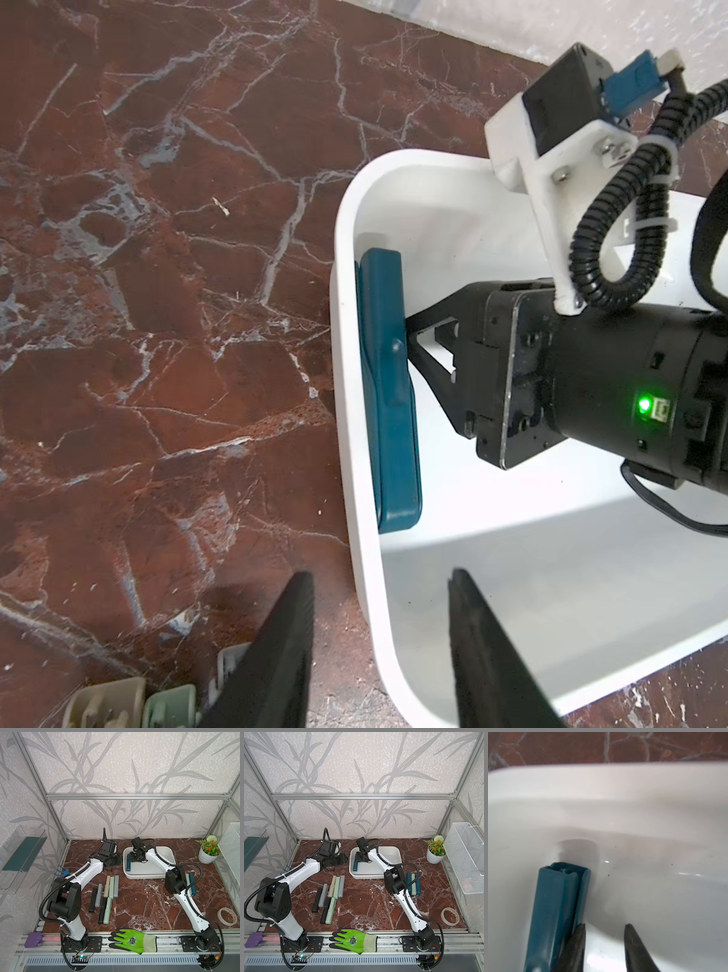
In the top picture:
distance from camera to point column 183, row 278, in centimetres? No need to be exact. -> Approximately 22 centimetres.
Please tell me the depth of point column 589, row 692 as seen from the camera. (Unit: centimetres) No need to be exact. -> Approximately 18 centimetres.
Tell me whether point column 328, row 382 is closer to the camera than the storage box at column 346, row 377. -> No.
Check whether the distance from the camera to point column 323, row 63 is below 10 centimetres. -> No.
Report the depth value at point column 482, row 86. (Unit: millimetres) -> Approximately 320 millimetres.
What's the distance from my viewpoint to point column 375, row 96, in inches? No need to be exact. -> Approximately 11 inches.
